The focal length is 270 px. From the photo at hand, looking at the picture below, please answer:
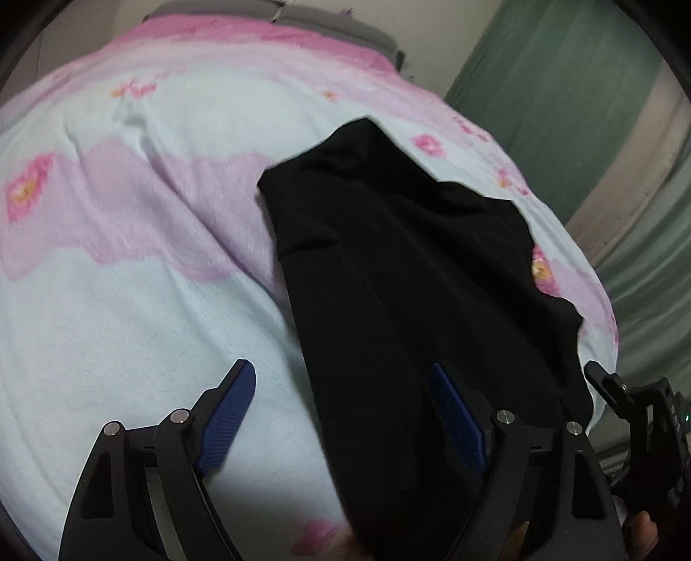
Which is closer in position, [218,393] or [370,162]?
[218,393]

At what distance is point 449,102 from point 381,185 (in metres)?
2.383

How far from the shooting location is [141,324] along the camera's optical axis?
9.7cm

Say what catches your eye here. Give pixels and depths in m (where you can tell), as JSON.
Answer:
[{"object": "grey headboard", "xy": [346, 25]}, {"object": "pink-flowered bed cover", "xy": [129, 301], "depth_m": 0.099}]

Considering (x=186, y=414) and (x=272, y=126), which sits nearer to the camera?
(x=186, y=414)

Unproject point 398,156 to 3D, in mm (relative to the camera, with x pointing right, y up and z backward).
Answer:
(42, 103, -176)

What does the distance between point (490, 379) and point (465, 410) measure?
0.075m

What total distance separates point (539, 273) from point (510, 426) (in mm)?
283

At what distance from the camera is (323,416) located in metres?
0.103

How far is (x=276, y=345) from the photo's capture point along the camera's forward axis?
0.404ft

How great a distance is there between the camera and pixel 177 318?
0.354 feet

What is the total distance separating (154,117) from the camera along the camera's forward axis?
0.500 feet

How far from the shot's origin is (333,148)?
0.159 metres

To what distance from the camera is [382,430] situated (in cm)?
10.1

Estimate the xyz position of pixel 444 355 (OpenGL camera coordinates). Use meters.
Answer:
(0.054, -0.032, -0.131)

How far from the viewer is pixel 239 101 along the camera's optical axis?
0.189 m

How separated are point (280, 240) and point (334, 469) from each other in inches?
4.50

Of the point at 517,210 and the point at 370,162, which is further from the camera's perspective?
the point at 517,210
